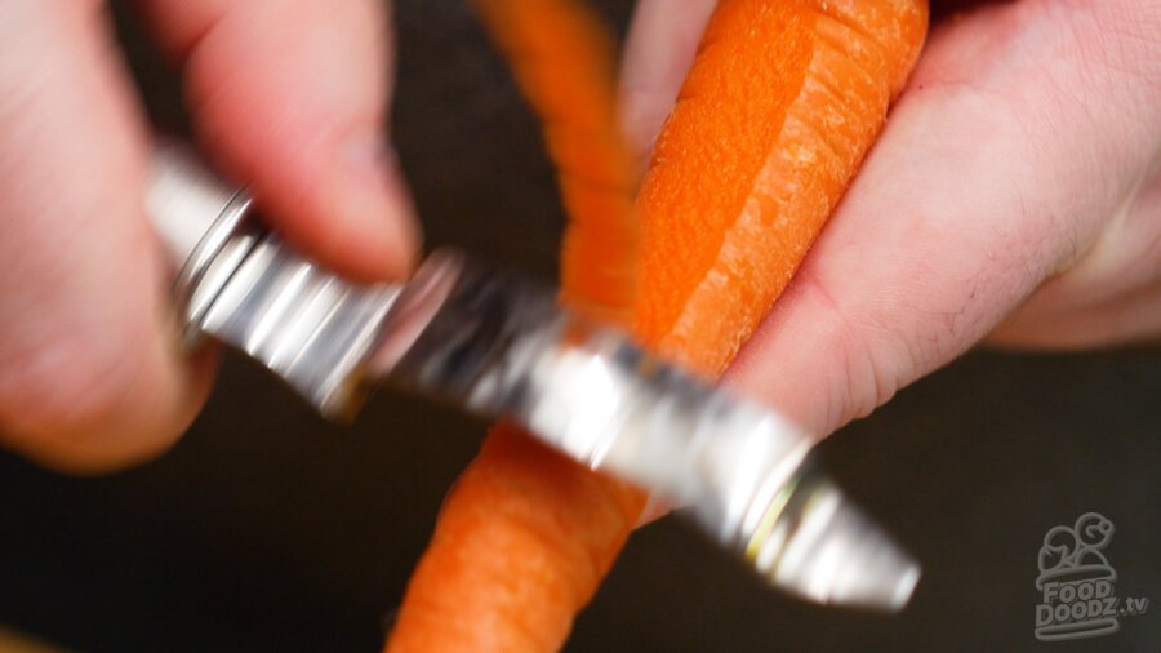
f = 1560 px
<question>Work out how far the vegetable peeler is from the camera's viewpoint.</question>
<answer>20.2 centimetres</answer>
